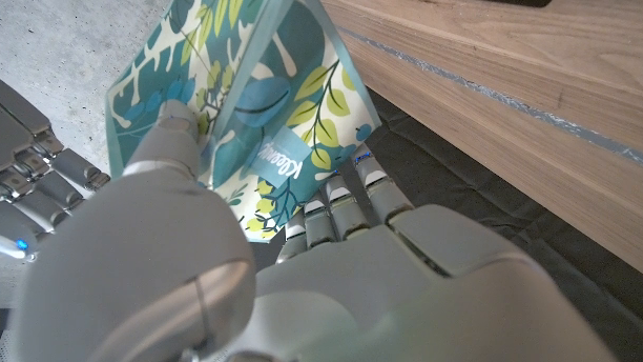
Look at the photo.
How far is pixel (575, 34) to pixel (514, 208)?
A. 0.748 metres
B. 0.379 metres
B
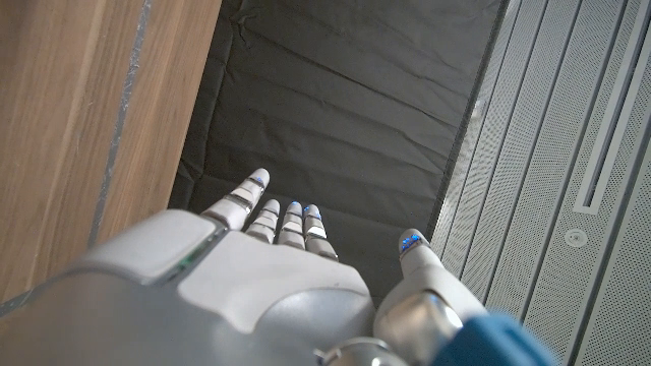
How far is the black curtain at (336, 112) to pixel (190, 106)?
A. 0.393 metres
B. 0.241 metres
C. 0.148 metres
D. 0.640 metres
A
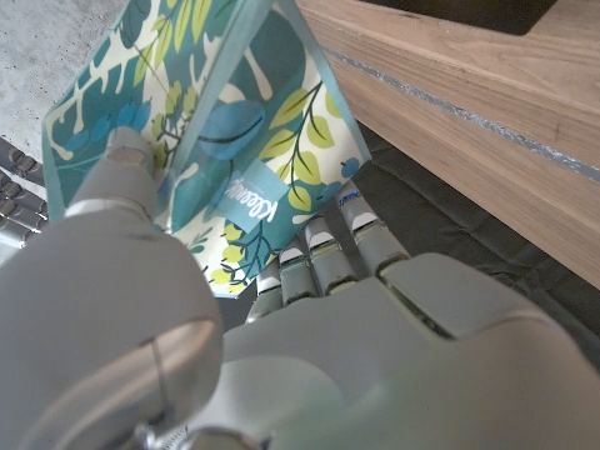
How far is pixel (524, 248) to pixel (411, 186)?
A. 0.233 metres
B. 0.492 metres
A
